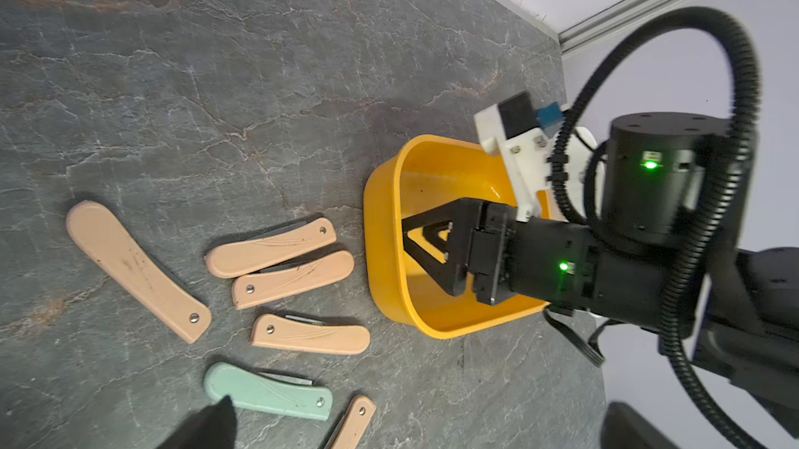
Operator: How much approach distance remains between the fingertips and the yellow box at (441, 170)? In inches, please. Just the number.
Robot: 12.9
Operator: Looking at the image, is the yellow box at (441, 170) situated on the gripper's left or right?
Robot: right
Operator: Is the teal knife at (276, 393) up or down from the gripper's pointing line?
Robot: down
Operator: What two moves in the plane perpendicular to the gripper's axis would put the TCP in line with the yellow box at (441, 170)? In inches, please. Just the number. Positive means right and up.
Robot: [1.5, -2.4]
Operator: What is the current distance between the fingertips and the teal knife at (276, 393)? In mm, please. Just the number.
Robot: 211
